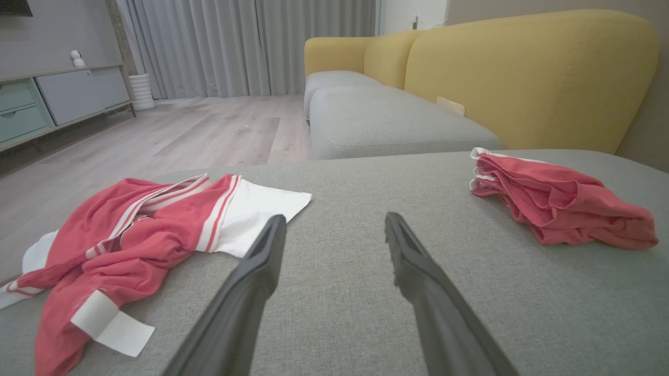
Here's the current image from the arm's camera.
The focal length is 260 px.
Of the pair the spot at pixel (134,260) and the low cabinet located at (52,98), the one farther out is the low cabinet located at (52,98).
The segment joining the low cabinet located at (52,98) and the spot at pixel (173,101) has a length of 6 feet.
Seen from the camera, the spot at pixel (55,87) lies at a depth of 5 feet.
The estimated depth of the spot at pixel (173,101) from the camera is 11 feet.
